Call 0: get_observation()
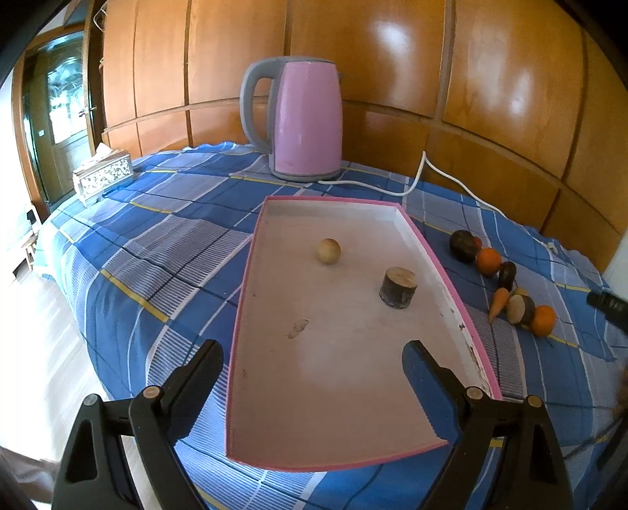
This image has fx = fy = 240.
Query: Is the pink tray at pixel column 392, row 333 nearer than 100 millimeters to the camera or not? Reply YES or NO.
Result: NO
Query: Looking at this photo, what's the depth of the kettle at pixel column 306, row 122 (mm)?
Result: about 363 millimeters
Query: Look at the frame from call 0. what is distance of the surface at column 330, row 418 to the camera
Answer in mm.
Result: about 144 millimeters
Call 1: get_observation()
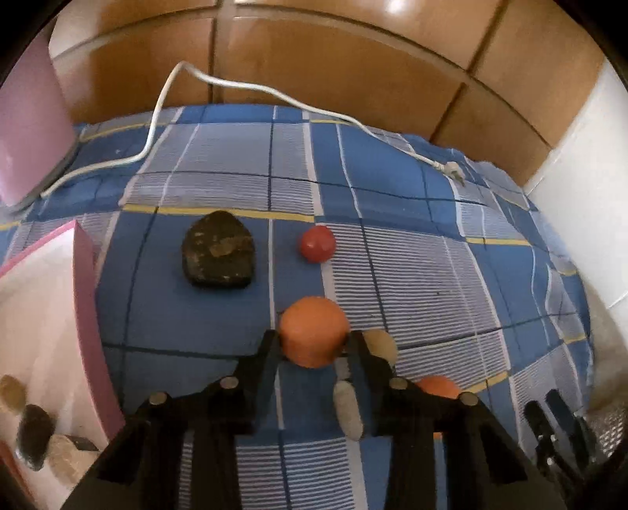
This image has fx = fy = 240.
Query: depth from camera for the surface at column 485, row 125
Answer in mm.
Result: about 320 millimeters
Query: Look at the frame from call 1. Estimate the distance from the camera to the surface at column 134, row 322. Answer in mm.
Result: about 119 millimeters
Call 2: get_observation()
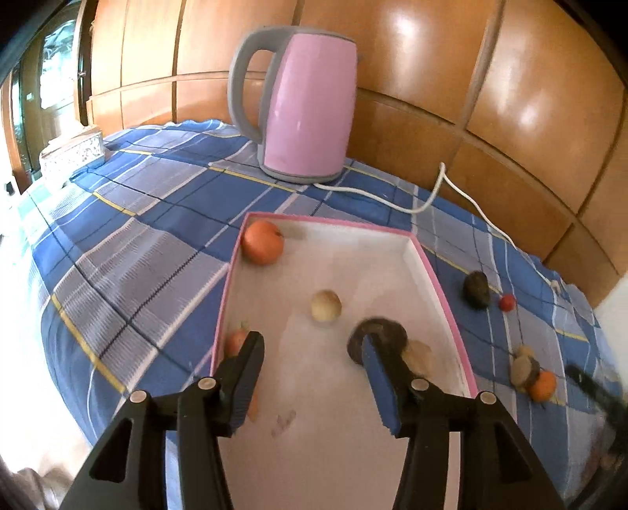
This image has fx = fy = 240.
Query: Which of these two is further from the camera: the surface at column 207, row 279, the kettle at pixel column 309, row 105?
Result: the kettle at pixel column 309, row 105
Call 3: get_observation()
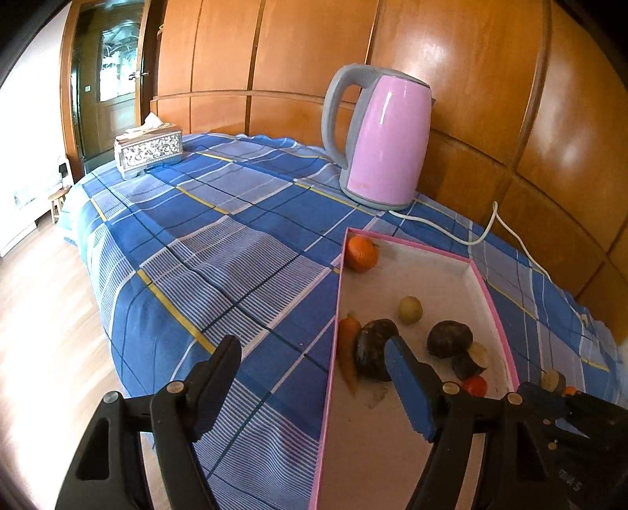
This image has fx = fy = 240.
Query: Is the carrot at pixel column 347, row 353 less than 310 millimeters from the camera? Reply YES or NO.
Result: YES
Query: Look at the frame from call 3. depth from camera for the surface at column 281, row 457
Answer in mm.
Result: about 135 millimeters
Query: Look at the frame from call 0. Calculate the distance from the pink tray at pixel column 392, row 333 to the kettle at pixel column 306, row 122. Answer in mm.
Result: about 366 millimeters
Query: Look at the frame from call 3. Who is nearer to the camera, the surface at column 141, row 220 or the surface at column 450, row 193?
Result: the surface at column 141, row 220
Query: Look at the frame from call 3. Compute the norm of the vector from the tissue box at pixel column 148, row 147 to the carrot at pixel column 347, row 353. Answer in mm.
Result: about 584 millimeters
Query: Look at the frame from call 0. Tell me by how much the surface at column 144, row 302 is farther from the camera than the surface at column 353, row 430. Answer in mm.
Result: about 68 millimeters
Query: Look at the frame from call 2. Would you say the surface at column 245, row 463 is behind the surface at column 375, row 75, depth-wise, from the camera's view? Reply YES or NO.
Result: NO
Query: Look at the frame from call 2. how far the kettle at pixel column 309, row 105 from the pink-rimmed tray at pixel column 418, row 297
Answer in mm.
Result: about 281 millimeters
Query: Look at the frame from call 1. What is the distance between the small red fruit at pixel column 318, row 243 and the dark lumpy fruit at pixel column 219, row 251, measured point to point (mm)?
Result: about 66 millimeters
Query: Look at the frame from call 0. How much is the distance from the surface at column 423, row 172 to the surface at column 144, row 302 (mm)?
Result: about 605 millimeters
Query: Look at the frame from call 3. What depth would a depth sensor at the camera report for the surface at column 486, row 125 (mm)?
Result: about 342 millimeters
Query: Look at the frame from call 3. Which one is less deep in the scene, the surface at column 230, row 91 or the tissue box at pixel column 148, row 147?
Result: the tissue box at pixel column 148, row 147
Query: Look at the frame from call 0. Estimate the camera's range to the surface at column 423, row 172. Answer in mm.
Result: about 506 millimeters
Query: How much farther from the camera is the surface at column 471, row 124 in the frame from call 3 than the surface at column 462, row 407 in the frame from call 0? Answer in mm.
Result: 304 millimeters
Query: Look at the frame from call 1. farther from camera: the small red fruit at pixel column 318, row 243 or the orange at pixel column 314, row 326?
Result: the small red fruit
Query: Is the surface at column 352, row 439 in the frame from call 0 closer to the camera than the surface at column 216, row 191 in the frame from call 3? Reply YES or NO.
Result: YES
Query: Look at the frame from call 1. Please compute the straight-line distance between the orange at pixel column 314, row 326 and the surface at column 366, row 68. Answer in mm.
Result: about 364 millimeters
